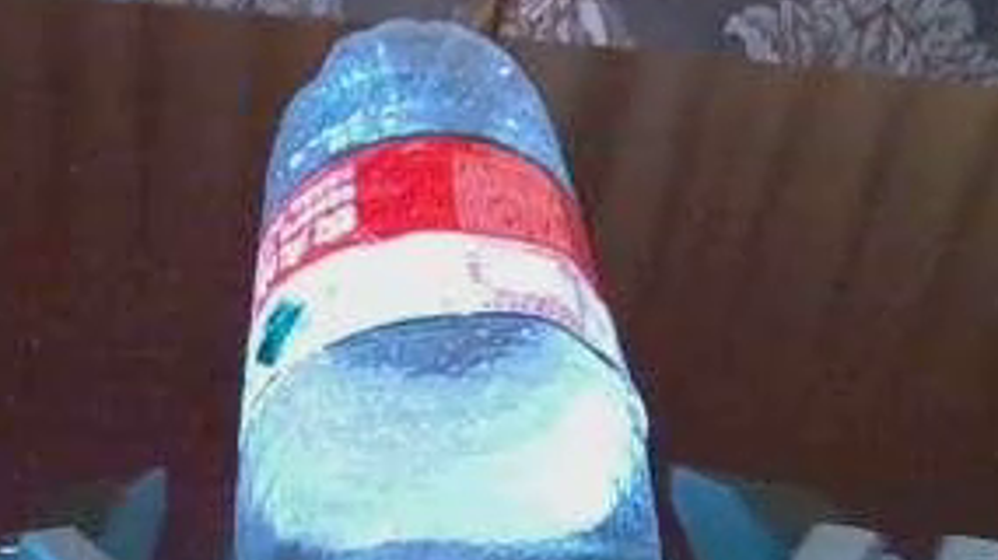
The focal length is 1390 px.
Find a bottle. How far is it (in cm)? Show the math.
Location: (439, 400)
Opposite edges: (253, 323), (611, 323)
Size in the image = 611 − 253 = 358 px
Physical size ≈ 6.0 cm
Depth = focal length × physical size / size in the image = 1390 × 6.0 / 358 = 23.3 cm
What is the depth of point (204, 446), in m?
0.276
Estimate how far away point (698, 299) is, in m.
0.341
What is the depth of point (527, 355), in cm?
22.2
